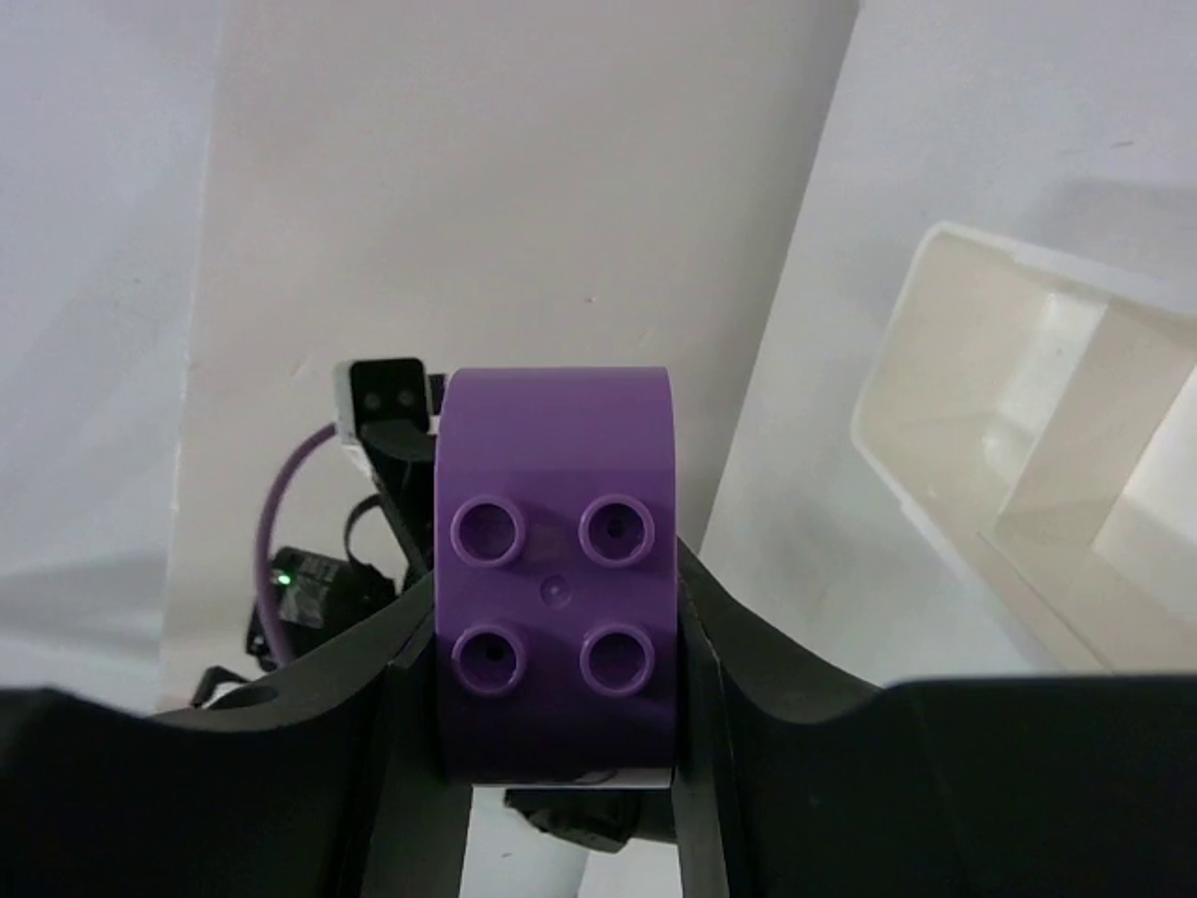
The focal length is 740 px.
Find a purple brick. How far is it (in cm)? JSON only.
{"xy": [554, 457], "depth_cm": 9.5}
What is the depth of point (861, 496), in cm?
43.7
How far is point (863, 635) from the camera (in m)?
0.401
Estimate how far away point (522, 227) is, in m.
0.717
